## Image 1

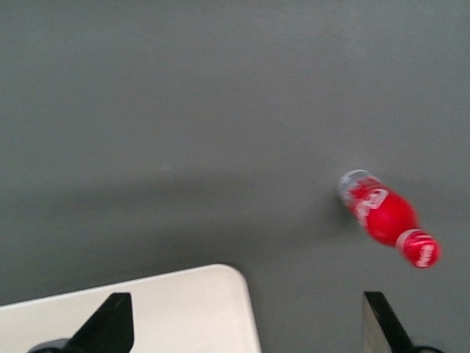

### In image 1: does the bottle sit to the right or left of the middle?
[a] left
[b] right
[b] right

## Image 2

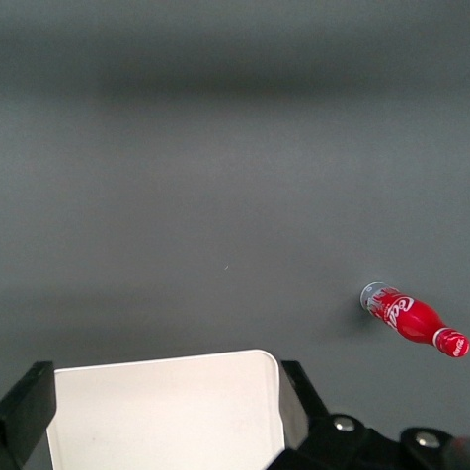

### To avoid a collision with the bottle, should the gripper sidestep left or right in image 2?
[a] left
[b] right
[a] left

